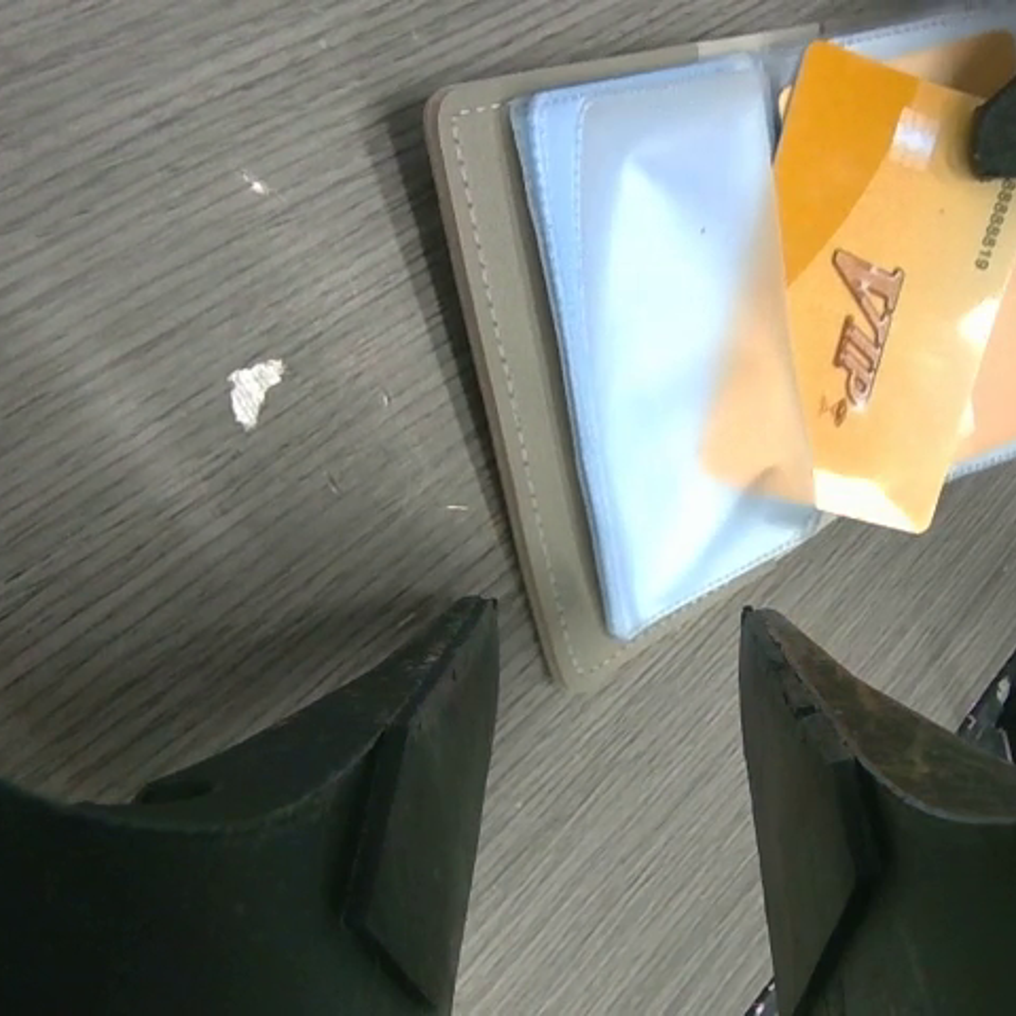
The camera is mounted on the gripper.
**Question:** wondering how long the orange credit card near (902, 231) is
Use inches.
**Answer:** Roughly 3.2 inches.

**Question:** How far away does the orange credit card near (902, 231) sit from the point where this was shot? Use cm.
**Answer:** That's 17.9 centimeters.

